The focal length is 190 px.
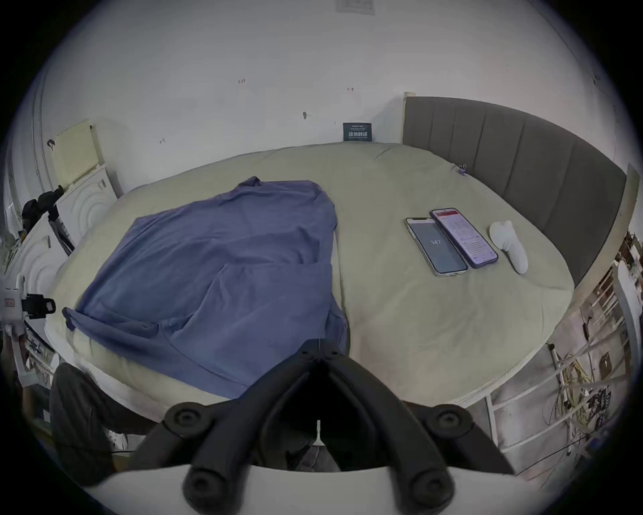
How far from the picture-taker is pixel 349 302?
0.758 ft

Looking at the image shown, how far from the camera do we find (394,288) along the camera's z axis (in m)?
0.242

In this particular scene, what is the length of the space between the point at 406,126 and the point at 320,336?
1159 millimetres

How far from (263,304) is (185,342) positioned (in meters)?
0.116

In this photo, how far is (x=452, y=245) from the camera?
0.288 m

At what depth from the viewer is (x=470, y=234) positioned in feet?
0.991

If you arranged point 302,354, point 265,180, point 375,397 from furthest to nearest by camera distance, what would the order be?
point 265,180 > point 302,354 > point 375,397

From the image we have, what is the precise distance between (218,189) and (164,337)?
0.492 m

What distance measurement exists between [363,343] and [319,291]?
8.3 centimetres

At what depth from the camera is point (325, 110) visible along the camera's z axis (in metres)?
0.882

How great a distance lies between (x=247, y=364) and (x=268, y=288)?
4.05 inches

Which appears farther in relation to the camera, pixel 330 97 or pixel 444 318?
pixel 330 97

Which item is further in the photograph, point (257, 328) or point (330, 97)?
point (330, 97)

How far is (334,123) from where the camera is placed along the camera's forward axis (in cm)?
93.9

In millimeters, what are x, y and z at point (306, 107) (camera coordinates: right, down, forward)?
(-87, -854, 861)

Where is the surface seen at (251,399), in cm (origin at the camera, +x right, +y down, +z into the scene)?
(-2.5, 5.1, 5.3)

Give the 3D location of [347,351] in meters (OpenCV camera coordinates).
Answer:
(0.027, 0.100, 0.187)

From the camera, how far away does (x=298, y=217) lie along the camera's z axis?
0.355 meters

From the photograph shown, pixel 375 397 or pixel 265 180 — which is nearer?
pixel 375 397

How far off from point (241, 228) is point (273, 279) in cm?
15.4

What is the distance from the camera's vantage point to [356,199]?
410mm

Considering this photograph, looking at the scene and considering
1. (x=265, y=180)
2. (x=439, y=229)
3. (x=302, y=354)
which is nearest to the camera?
(x=302, y=354)

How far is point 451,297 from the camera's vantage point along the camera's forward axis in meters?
0.221
